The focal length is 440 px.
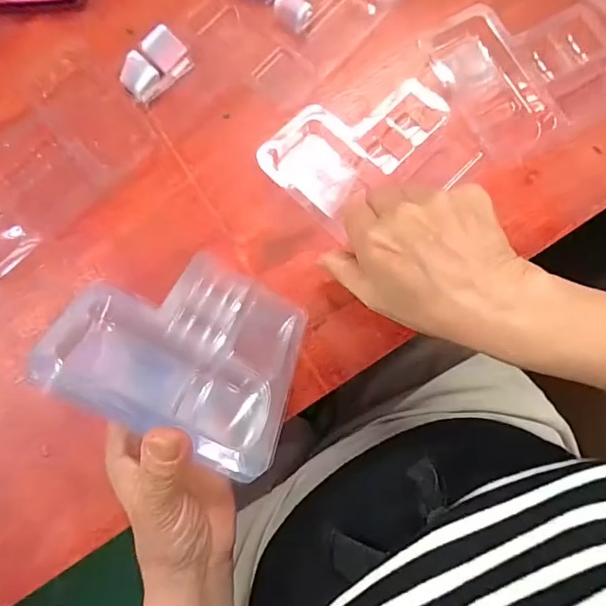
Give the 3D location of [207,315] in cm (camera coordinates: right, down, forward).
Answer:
(-6.3, 0.8, 29.0)

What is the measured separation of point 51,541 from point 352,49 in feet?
1.40

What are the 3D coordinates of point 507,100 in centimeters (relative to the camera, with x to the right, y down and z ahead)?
(15.6, -15.5, 33.3)

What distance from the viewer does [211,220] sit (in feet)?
1.11

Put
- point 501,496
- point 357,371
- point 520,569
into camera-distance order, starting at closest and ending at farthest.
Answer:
point 520,569, point 501,496, point 357,371

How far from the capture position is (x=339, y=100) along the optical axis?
0.35m

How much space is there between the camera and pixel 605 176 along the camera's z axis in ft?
1.09

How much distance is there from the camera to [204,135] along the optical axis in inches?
13.50

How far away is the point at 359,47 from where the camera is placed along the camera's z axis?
352mm

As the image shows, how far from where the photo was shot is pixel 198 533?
9.48 inches

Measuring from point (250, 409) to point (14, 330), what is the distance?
197 millimetres

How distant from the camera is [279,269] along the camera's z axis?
33.4cm

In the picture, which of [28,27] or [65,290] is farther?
[28,27]

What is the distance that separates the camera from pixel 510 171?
0.33 meters

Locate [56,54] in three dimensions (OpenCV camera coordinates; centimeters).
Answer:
(-20.1, -20.3, 35.7)

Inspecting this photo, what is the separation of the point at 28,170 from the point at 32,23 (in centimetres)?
13.3

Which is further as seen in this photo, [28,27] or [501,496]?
[28,27]

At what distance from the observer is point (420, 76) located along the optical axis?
34.2cm

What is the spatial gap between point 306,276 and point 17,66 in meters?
0.29

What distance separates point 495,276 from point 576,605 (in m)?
0.14

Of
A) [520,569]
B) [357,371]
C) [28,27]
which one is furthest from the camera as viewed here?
[28,27]

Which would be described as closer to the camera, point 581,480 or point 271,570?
point 581,480

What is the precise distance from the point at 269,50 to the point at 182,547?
351 mm
